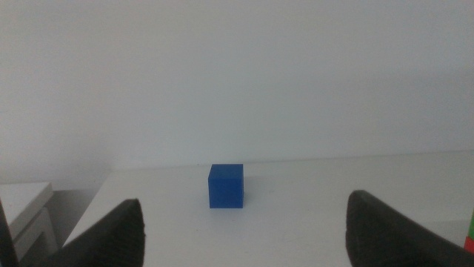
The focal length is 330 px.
Q: The blue cube at column 226, row 185: still ahead of the fingertips after they advance 0.1 m in the direction they face? Format: JSON
A: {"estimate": true}
Q: Which way must you shift to be aligned with the blue cube at column 226, row 185: left or right? Format: JSON
A: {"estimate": "left"}
